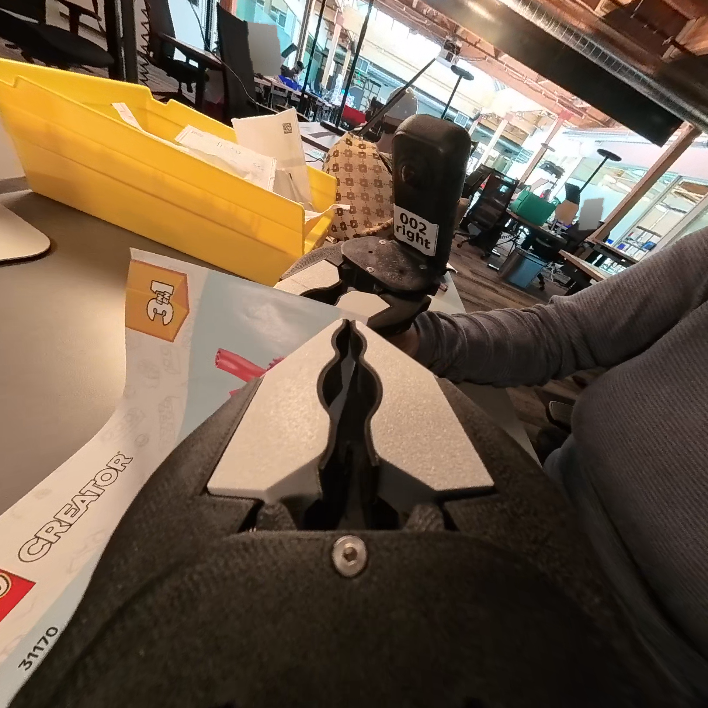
1. Give me the depth of the spot at 641,389.
Options: 0.28 metres | 0.07 metres | 0.59 metres | 0.14 metres
0.28 metres
2. Could you tell me how far apart the spot at 459,35 and the spot at 270,360 really are?
Options: 13.84 metres | 25.92 metres | 7.39 metres
7.39 metres
3. Which is nearer in depth, the spot at 459,35 or the spot at 565,243?
Options: the spot at 565,243 | the spot at 459,35
the spot at 565,243
4. From this vantage point, how far off is the spot at 380,27?
Options: 4.89 metres | 2.47 metres
4.89 metres
5. Distance of the spot at 682,206 from camera < 2 metres?
Options: No | Yes
No
